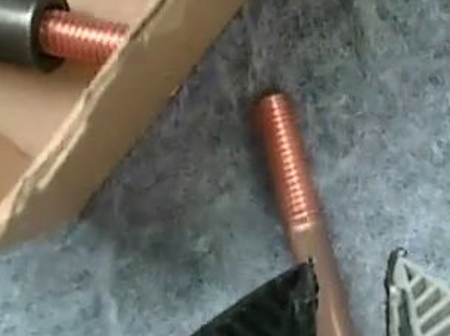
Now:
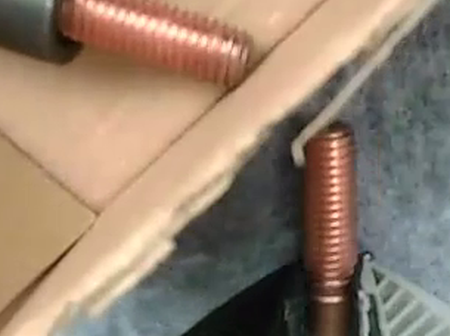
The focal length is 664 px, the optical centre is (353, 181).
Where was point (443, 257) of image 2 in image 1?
[346, 204]
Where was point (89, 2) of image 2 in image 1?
[58, 26]
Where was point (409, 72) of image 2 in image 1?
[294, 57]
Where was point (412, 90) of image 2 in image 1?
[299, 71]
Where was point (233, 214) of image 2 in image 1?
[179, 189]
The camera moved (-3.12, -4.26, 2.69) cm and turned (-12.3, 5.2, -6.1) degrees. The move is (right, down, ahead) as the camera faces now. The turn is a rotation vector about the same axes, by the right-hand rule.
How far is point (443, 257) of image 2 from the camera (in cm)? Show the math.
In image 1: (346, 204)
Lens distortion: small
Without the rotation = (346, 204) rotated by (12.3, -5.2, 6.1) degrees = (290, 56)
Disparity in y = 56 − 257 = -201 px
Pixels from centre = 56 − 181 = -125 px
Depth = (focal length × move down − pixels from centre × move ahead) ÷ disparity = (664 × (-4.26) − (-125) × 2.69) ÷ (-201) = (-2828.64 − (-336.25)) ÷ (-201) = -2492.39 ÷ (-201) = 12.4 cm
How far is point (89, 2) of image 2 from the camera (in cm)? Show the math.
In image 1: (58, 26)
Lens distortion: small
Without the rotation = (58, 26) rotated by (12.3, -5.2, 6.1) degrees = (-18, -186)
Disparity in y = -186 − 2 = -188 px
Pixels from centre = -186 − 181 = -367 px
Depth = (focal length × move down − pixels from centre × move ahead) ÷ disparity = (664 × (-4.26) − (-367) × 2.69) ÷ (-188) = (-2828.64 − (-987.23)) ÷ (-188) = -1841.41 ÷ (-188) = 9.8 cm
